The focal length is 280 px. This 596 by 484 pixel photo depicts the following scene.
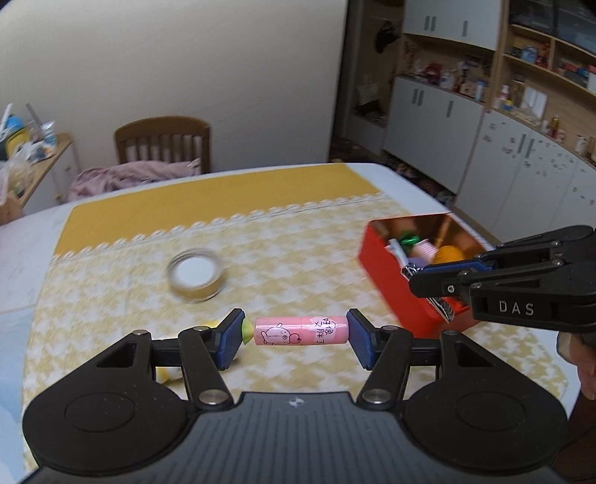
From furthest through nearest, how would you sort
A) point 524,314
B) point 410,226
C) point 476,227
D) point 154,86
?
point 476,227 → point 154,86 → point 410,226 → point 524,314

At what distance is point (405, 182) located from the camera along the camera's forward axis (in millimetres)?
673

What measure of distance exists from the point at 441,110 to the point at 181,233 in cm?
228.7

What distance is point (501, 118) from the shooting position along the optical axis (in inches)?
55.81

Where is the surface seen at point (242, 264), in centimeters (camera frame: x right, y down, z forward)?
(-7.4, 2.3, 38.7)

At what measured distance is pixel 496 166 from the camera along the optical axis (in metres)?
1.576

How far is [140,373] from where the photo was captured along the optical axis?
6.3 cm

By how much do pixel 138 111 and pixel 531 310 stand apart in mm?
1283

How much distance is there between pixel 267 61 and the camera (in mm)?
1043

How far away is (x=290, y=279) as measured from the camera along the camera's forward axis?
374 mm

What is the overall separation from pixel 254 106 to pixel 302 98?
0.814 ft

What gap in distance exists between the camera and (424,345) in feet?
0.290

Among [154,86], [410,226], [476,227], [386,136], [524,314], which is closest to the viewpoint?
[524,314]

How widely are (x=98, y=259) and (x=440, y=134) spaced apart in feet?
7.886

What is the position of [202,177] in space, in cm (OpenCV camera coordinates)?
(-20.6, -15.7, 58.5)

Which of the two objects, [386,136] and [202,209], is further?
[386,136]

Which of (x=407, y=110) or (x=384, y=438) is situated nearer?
(x=384, y=438)

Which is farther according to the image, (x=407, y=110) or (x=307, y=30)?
(x=407, y=110)

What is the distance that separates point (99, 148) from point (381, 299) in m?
1.224

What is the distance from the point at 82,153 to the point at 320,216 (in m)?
1.102

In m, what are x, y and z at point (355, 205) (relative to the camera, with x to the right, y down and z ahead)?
(0.118, -0.085, 0.541)

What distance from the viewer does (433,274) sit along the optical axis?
0.167m

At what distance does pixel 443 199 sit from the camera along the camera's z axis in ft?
7.002
